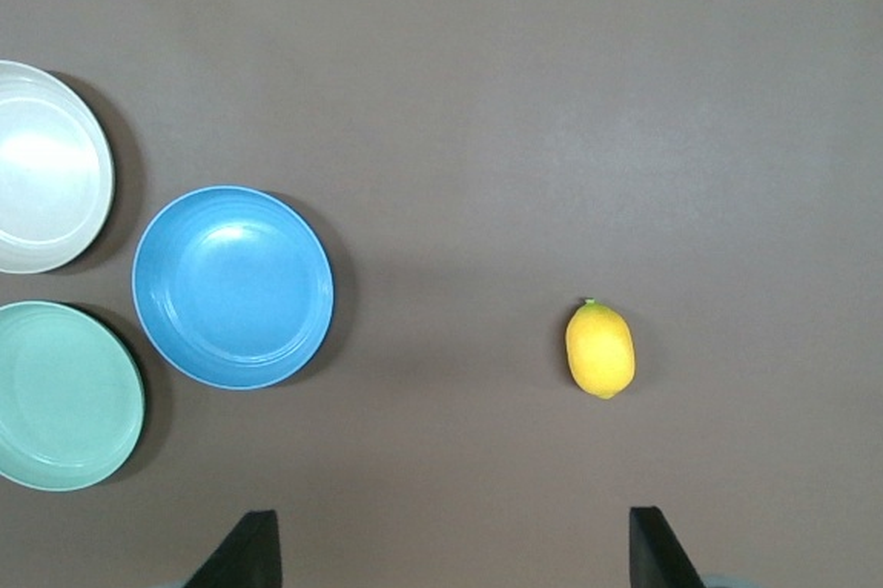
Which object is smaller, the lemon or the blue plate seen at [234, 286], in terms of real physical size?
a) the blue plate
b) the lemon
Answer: b
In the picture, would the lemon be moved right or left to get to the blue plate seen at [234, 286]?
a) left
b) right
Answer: a
